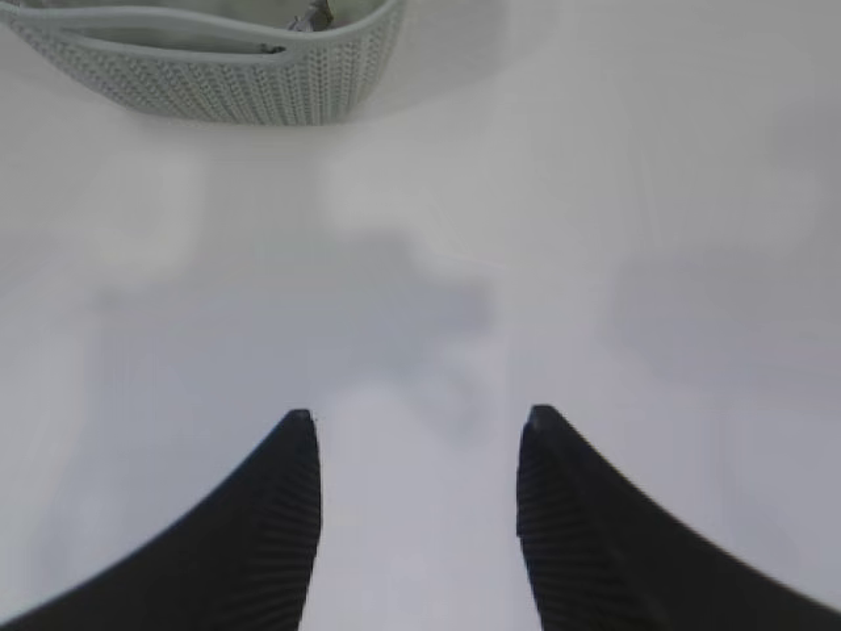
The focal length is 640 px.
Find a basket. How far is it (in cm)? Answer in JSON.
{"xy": [287, 78], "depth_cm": 22.9}
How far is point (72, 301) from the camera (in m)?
0.269
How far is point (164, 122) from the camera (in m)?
0.288
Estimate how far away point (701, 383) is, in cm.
28.7
